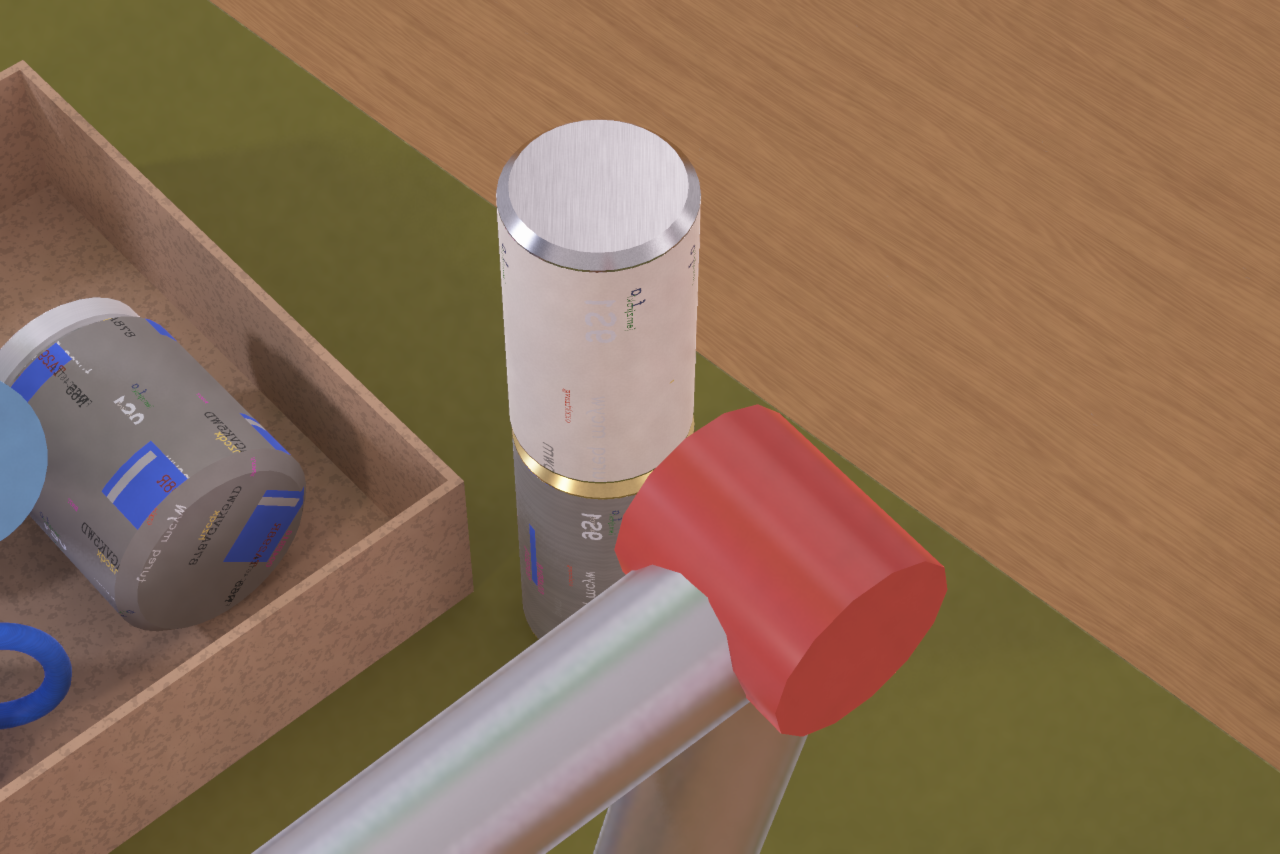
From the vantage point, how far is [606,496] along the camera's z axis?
877 millimetres

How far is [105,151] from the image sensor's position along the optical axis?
103.7 centimetres

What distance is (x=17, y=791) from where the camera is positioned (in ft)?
2.804

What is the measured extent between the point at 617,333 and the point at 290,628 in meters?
0.193

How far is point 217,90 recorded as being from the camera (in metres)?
1.164

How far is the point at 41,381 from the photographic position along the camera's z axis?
0.946m

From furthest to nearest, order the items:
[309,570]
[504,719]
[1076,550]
[1076,550] → [309,570] → [504,719]

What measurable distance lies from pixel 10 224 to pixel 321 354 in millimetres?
217

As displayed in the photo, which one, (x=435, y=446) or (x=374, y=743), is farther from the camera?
(x=435, y=446)

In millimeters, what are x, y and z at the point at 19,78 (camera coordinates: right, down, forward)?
(-267, -150, 1069)

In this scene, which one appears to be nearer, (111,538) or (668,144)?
(668,144)

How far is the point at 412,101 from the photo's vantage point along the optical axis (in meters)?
2.086

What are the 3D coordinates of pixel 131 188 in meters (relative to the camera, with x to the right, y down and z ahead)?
(-0.212, -0.100, 1.037)

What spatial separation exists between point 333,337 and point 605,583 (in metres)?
0.217

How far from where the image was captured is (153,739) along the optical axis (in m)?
0.895

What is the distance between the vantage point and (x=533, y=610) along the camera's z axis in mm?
963

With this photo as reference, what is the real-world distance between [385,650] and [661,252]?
0.854ft
